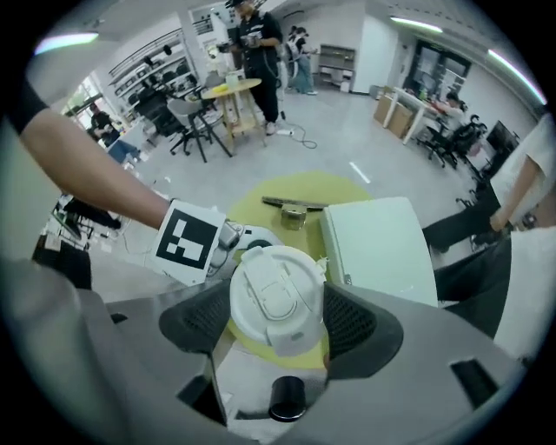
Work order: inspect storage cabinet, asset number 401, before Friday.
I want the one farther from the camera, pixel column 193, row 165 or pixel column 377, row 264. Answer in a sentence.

That's pixel column 193, row 165.

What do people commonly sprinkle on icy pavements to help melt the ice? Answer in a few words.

Salt, or rock salt

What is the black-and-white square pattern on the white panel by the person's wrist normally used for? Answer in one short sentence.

It is a marker that helps a camera track position and orientation.

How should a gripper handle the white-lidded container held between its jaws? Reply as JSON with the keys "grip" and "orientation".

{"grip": "firm but gentle, from both sides", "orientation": "keep upright"}

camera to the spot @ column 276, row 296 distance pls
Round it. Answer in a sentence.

I'd estimate 9 centimetres.

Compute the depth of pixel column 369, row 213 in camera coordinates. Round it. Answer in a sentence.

The depth is 25 centimetres.

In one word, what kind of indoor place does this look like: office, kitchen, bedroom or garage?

Office

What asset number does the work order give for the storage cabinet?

Asset number 401

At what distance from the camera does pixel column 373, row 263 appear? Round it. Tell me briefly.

21 centimetres.

